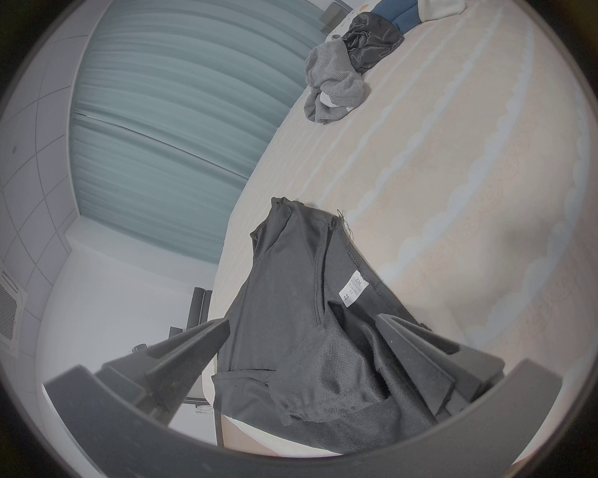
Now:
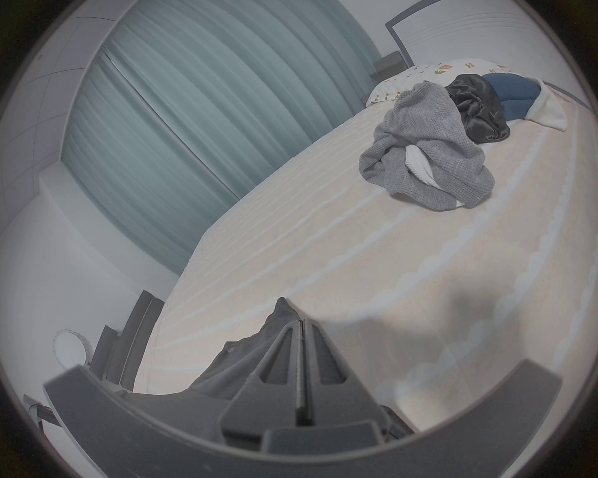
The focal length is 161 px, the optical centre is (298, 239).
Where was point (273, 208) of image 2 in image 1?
[270, 168]
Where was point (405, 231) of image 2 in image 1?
[325, 137]
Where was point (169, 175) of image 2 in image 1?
[184, 183]
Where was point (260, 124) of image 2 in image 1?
[242, 111]
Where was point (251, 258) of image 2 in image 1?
[262, 200]
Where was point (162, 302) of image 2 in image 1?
[212, 290]
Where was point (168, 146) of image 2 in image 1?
[174, 160]
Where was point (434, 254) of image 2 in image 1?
[335, 139]
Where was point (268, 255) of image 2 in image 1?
[270, 192]
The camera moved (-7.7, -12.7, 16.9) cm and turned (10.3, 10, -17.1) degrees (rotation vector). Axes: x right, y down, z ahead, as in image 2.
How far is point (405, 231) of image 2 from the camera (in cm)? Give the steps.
In image 1: (325, 137)
Lens distortion: too large to triangulate
Depth: about 17.4 cm
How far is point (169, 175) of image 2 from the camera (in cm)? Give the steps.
In image 1: (184, 183)
Lens distortion: too large to triangulate
Depth: about 120.0 cm
